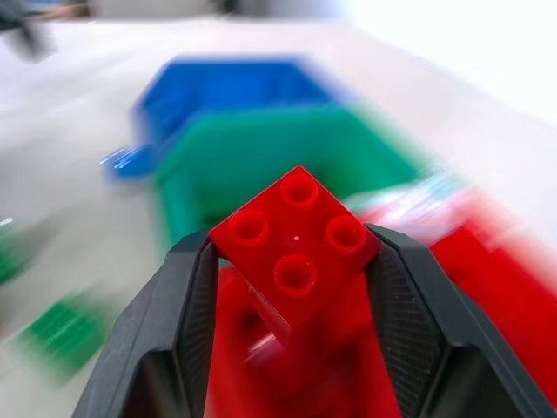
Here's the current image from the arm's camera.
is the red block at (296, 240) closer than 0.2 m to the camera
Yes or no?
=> yes
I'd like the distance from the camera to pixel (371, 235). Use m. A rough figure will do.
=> roughly 0.08 m
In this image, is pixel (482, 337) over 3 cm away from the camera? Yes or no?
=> yes
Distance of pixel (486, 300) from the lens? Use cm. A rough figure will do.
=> roughly 19 cm
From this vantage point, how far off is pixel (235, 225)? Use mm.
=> roughly 86 mm
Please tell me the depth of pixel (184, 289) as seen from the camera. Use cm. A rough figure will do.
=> roughly 7 cm
